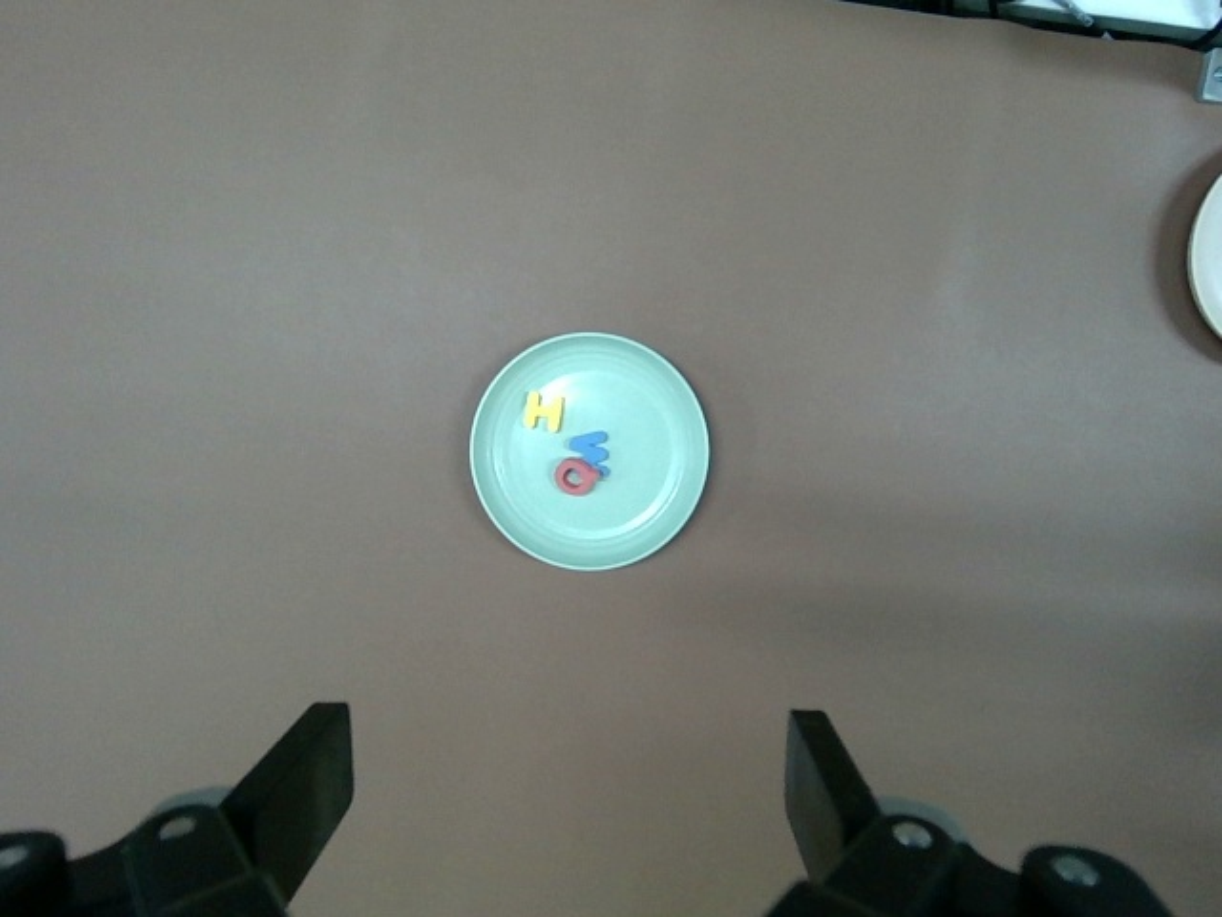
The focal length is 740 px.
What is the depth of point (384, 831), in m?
0.678
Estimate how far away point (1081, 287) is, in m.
0.632
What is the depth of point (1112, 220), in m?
0.627
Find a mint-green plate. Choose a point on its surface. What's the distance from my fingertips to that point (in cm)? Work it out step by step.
Where the fingertips would meet: pixel (570, 746), depth ≈ 16.4 cm
Mint-green plate: pixel (638, 507), depth ≈ 64.2 cm
Forward = object depth - fingertip depth = 64.2 - 16.4 = 47.8 cm
Right of the fingertips ≈ 2.9 cm
Down from the fingertips ≈ -2.7 cm
Total distance = √(forward² + right² + down²) = √(47.8² + 2.9² + (-2.7)²) = 48.0 cm
